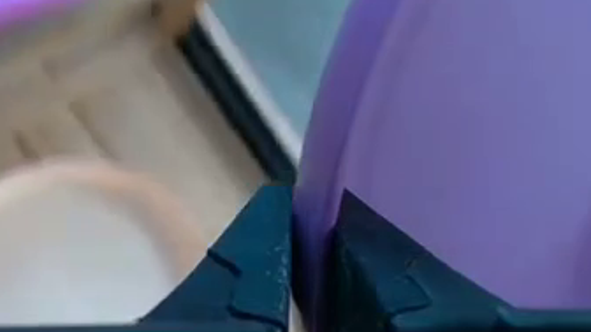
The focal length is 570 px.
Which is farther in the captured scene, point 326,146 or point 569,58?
point 569,58

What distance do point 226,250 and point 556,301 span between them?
143 mm

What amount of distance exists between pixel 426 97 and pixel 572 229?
0.09 meters

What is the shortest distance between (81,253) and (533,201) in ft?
0.97

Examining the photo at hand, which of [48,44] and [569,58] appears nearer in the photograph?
[569,58]

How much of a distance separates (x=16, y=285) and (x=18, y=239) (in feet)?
0.09

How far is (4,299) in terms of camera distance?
345mm

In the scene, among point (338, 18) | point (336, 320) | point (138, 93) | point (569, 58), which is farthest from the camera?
point (338, 18)

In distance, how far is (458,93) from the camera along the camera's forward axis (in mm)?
133

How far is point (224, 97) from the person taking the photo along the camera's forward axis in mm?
439

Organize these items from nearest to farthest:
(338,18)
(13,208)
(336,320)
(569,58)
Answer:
(336,320)
(569,58)
(13,208)
(338,18)

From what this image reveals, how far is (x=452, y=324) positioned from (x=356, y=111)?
0.03 m

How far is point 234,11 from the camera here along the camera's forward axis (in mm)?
1495

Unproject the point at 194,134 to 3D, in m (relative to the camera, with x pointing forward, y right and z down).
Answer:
(0.430, -0.078, -0.025)

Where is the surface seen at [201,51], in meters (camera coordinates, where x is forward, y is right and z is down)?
(0.433, -0.074, -0.089)

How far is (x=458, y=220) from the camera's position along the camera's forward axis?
0.15m

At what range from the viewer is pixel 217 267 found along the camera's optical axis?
0.07 metres

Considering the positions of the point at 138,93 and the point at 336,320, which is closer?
the point at 336,320

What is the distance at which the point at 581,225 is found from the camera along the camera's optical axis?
0.19m

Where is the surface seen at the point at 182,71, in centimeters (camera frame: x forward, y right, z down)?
(43.4, -8.9, -7.4)

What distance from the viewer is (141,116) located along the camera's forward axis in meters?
0.41

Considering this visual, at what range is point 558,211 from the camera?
178 millimetres

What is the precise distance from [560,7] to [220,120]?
32.6 cm
